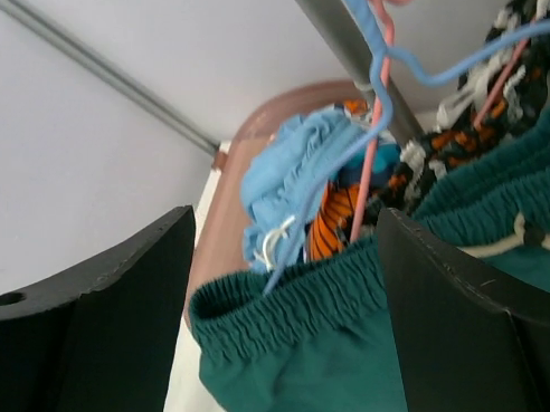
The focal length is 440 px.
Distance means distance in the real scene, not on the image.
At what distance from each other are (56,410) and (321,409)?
19.5 centimetres

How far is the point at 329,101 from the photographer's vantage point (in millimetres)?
630

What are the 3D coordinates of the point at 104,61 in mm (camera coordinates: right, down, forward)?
(-277, -236, 701)

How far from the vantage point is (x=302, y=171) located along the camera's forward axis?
0.453 metres

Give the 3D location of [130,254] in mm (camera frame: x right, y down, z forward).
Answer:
(-34, 11, 102)

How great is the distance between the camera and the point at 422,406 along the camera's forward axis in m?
0.105

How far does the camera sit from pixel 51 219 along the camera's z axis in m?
0.747

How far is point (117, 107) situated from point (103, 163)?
0.359 feet

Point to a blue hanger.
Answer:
(369,40)

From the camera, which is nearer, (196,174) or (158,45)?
(158,45)

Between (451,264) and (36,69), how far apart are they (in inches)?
31.91

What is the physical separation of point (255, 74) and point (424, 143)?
0.379 meters

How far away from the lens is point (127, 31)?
2.006ft

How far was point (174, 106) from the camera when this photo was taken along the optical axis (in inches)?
29.84

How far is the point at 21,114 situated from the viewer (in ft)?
2.337

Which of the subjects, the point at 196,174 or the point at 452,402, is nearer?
the point at 452,402

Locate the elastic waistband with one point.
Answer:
(302,297)

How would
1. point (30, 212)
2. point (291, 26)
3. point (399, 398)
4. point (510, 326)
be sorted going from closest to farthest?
point (510, 326) → point (399, 398) → point (291, 26) → point (30, 212)

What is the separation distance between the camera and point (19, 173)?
70.9cm
